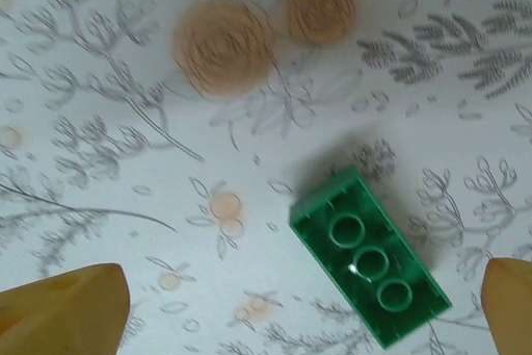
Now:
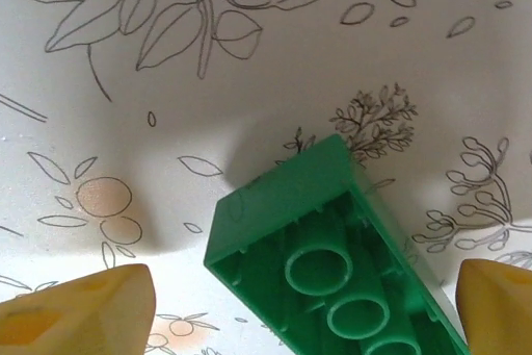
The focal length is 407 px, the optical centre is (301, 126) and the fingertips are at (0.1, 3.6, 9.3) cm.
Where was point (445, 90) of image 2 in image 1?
[408, 142]
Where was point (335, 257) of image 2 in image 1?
[355, 224]
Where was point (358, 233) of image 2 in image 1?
[368, 217]
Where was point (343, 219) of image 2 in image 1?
[358, 208]
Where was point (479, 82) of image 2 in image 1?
[426, 138]
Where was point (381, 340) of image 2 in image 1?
[387, 282]
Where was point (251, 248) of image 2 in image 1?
[311, 216]
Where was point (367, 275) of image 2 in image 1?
[374, 238]
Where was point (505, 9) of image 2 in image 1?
[433, 101]
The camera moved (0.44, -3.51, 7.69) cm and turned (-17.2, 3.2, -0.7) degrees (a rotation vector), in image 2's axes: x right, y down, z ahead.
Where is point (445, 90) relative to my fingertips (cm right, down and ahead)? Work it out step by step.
Match in image 1: (408, 142)
Lens distortion: small
With the camera's turn undone = (408, 142) rotated by (17.2, -3.2, 0.7) degrees = (388, 19)
Disparity in y = 19 - 90 = -71 px
Pixels from centre = 19 - 126 = -107 px
Depth = (focal length * move down - pixels from centre * move ahead) / disparity = (407 * (-3.51) - (-107) * 7.69) / (-71) = (-1428.57 - (-822.83)) / (-71) = -605.74 / (-71) = 8.5 cm
Right of the camera = (x - centre x) * depth / focal length = (445 - 301) * 8.5 / 407 = 3.0 cm
Down from the camera = (y - centre y) * depth / focal length = (90 - 126) * 8.5 / 407 = -0.8 cm
From the fingertips = (right, down, depth) - fingertips = (3.0, -0.8, 8.5) - (0.1, 3.6, 9.3) = (2.9, -4.4, -0.8) cm
Between the fingers? no
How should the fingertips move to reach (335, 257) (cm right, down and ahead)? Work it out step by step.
Match in image 1: (355, 224)
Lens distortion: small
With the camera's turn undone = (355, 224) rotated by (17.2, -3.2, 0.7) degrees = (330, 100)
Disparity in y = 100 - 257 = -157 px
Pixels from centre = 100 - 126 = -26 px
Depth = (focal length * move down - pixels from centre * move ahead) / disparity = (407 * (-3.51) - (-26) * 7.69) / (-157) = (-1428.57 - (-199.94)) / (-157) = -1228.63 / (-157) = 7.8 cm
Right of the camera = (x - centre x) * depth / focal length = (335 - 301) * 7.8 / 407 = 0.7 cm
Down from the camera = (y - centre y) * depth / focal length = (257 - 126) * 7.8 / 407 = 2.5 cm
From the fingertips = (right, down, depth) - fingertips = (0.7, 2.5, 7.8) - (0.1, 3.6, 9.3) = (0.6, -1.1, -1.5) cm
Between the fingers? maybe
